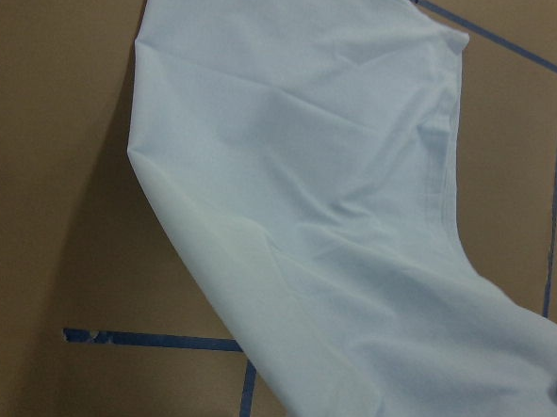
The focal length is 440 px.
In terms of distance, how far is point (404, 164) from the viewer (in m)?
0.474

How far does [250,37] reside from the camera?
0.412 meters

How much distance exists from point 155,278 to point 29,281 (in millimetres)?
92

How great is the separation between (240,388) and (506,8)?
1.824ft

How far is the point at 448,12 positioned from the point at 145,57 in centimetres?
35.9

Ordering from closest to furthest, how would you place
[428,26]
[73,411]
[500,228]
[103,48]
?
[73,411] < [103,48] < [428,26] < [500,228]

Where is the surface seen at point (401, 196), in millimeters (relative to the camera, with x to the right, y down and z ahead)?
(132, -13, 469)

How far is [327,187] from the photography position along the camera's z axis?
0.429 meters

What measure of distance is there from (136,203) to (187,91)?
0.351 feet

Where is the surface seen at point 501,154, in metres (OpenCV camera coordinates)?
(0.278, -0.067, 0.541)

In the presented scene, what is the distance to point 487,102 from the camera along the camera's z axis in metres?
0.536

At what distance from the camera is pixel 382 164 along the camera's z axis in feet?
1.506

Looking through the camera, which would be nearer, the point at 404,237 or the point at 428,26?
the point at 404,237

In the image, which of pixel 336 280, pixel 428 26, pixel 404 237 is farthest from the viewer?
pixel 428 26

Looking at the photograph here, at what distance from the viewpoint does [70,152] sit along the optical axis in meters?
0.348

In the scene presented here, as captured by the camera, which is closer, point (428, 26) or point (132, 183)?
point (132, 183)

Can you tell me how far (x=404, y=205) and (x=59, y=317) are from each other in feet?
1.122

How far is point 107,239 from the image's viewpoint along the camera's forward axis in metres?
0.355

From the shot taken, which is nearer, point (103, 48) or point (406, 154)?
point (103, 48)

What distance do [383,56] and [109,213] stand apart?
320 millimetres

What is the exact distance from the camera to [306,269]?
394 millimetres

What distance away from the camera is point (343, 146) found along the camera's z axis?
1.443 feet

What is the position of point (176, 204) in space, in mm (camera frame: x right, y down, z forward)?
(-80, -3, 347)
